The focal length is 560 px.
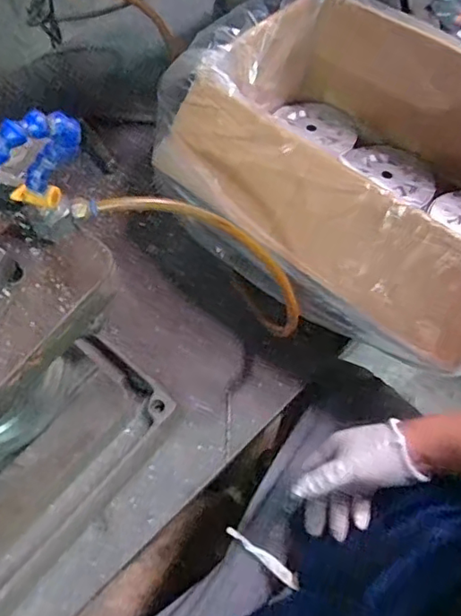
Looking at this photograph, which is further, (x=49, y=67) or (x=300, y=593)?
(x=49, y=67)

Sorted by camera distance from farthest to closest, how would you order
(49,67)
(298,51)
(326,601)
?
1. (49,67)
2. (298,51)
3. (326,601)

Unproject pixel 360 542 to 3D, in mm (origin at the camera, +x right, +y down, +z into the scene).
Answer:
(125, 224, 574)

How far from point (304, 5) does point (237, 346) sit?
18.23 inches

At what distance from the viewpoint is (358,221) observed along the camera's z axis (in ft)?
1.913

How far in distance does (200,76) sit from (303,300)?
29.6 cm

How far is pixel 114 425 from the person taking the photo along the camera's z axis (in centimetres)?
63.6

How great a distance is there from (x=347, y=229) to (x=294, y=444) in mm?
265

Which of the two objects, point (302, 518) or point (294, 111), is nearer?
point (302, 518)

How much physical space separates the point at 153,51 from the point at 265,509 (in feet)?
2.589

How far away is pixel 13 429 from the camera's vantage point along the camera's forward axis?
60.0cm

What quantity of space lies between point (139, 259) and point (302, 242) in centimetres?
27.8

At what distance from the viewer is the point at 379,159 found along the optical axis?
2.726ft

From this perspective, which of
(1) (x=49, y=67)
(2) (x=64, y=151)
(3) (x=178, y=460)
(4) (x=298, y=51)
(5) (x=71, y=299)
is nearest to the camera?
(2) (x=64, y=151)

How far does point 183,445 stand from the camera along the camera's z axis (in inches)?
27.11

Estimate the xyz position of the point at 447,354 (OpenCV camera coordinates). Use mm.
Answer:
(214, 44, 574)

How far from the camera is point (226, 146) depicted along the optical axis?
2.154ft

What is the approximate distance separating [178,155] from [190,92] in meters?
0.078

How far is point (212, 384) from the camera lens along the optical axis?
2.353 feet

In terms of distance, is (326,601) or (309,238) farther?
(309,238)

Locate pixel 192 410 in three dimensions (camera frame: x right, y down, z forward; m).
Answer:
(-0.047, 0.123, 0.706)

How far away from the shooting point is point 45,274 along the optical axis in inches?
16.87

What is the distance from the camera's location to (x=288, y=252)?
0.624 m
